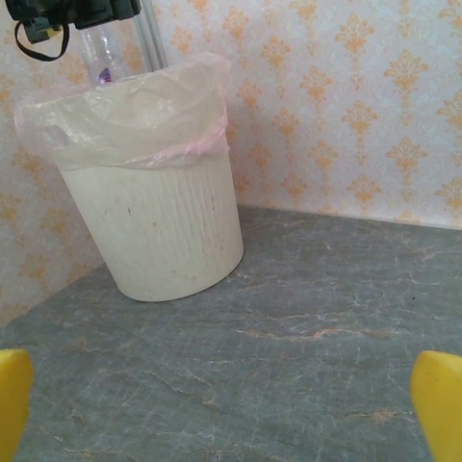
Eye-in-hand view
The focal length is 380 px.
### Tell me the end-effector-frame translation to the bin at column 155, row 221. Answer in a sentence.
You'd move 85 mm to the left, 133 mm down and 371 mm forward.

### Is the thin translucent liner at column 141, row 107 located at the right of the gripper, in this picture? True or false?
false

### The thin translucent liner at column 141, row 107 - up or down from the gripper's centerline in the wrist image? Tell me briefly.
Go up.

